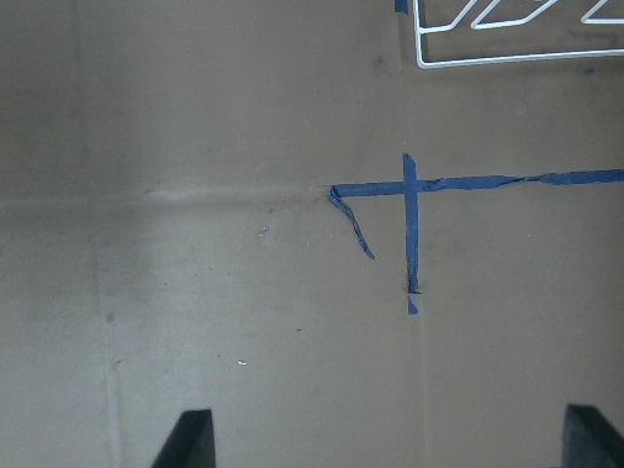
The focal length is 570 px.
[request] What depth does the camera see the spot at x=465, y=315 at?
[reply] 458 millimeters
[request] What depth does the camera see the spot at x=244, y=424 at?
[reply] 476 millimeters
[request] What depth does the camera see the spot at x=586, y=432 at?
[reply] 130 millimeters
